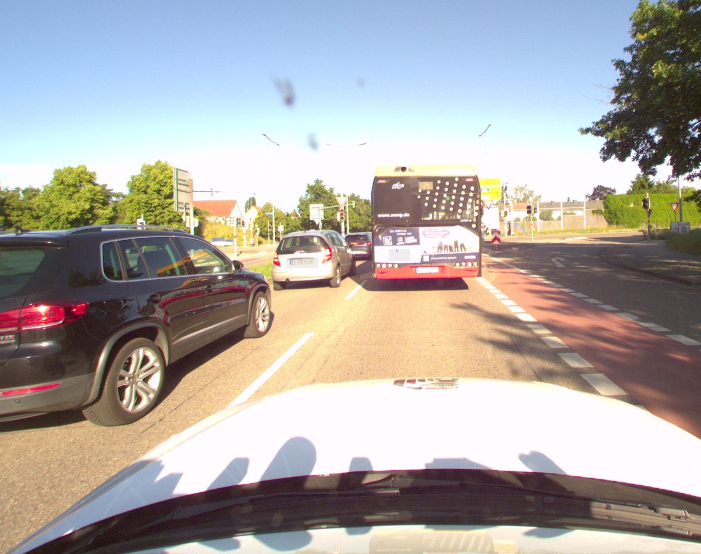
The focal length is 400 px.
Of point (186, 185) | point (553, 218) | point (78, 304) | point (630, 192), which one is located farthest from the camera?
point (553, 218)

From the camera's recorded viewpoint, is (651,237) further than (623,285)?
Yes

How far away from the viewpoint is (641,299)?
24.1 feet

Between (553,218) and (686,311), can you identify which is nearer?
(686,311)

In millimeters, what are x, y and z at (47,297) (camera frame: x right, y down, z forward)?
(-2088, 110, 3306)

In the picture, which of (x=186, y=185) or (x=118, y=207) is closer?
(x=186, y=185)

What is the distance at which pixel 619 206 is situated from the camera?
56566 millimetres

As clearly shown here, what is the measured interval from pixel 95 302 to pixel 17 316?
442 mm

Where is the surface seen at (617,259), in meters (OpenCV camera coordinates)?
(10.68, -0.59, 14.30)

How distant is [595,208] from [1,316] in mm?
70035

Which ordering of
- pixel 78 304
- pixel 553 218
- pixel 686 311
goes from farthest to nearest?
pixel 553 218 → pixel 686 311 → pixel 78 304

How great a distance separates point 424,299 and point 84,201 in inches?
2592

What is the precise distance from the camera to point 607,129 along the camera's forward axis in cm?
1229

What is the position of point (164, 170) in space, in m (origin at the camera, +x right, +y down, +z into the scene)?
(-26.12, -15.62, 62.16)

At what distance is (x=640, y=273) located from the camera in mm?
11092

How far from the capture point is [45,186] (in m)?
62.5

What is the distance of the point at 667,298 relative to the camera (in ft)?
23.9

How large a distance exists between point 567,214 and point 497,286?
5913 cm

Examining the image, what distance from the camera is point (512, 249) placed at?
23160 mm

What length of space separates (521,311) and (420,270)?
9.29 ft

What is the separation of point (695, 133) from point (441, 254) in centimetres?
1289

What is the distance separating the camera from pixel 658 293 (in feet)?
25.9

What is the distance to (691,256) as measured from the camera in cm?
1319
